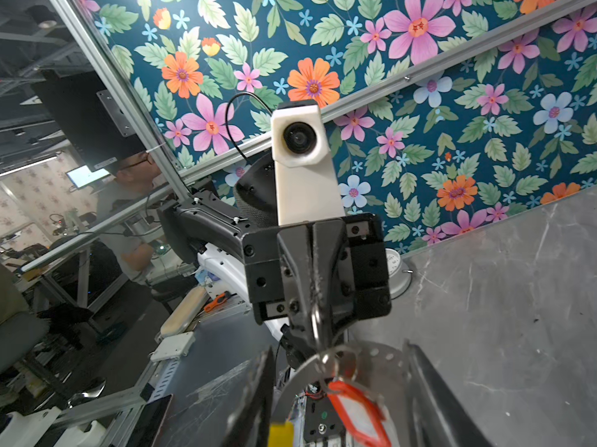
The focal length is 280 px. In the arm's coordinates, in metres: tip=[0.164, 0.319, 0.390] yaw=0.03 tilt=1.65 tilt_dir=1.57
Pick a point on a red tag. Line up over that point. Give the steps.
Red tag: at (360, 413)
Going straight down, the gripper lands: below the image
Error right in the image ≈ -0.001 m
Error up in the image ≈ 0.002 m
Image right, in the arm's axes = (cos(yaw), sin(yaw)) = (cos(0.03), sin(0.03)) = (1.000, 0.030)
Image up, in the arm's axes = (-sin(yaw), cos(yaw)) = (-0.030, 1.000)
Move = error right × image right + error up × image up = -0.001 × (1.000, 0.030) + 0.002 × (-0.030, 1.000) = (-0.001, 0.002) m
Target = tip + move = (0.164, 0.319) + (-0.001, 0.002) = (0.163, 0.321) m
Length of the move = √((-0.001)² + 0.002²) = 0.002 m
Lined up before moving (within 0.02 m)? 0.002 < 0.02, so yes
